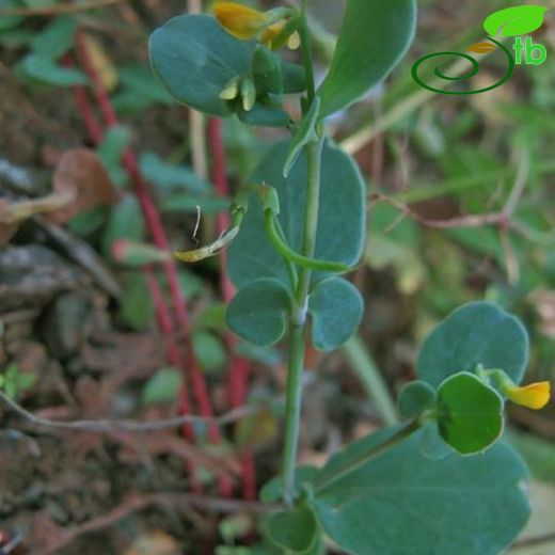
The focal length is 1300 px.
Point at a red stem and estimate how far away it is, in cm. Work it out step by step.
Position in the image: (227, 295)
Edges: (215, 119), (250, 496)
Size in the image = sqrt((250 - 215)^2 + (496 - 119)^2) = 379 px
Actual size: about 7.3 cm
Depth = focal length * actual size / size in the image = 1300 * 7.3 / 379 = 25.0 cm
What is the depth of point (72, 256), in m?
0.234
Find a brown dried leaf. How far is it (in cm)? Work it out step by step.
Position in the image: (81, 184)
Edges: (65, 222), (89, 149)
Size in the image = sqrt((89 - 65)^2 + (222 - 149)^2) = 77 px
Actual size: about 1.4 cm
Depth = focal length * actual size / size in the image = 1300 * 1.4 / 77 = 23.6 cm
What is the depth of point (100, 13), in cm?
25.2
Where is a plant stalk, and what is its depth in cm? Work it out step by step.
Position in the image: (302, 321)
Edges: (286, 501), (318, 139)
Size in the image = sqrt((318 - 286)^2 + (501 - 139)^2) = 363 px
Actual size: about 5.0 cm
Depth = focal length * actual size / size in the image = 1300 * 5.0 / 363 = 17.9 cm
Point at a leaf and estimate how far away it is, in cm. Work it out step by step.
Position in the image: (425, 501)
Edges: (316, 501), (527, 501)
Size in the image = 527 - 316 = 211 px
Actual size: about 3.1 cm
Depth = focal length * actual size / size in the image = 1300 * 3.1 / 211 = 19.1 cm
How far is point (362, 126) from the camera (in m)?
0.279
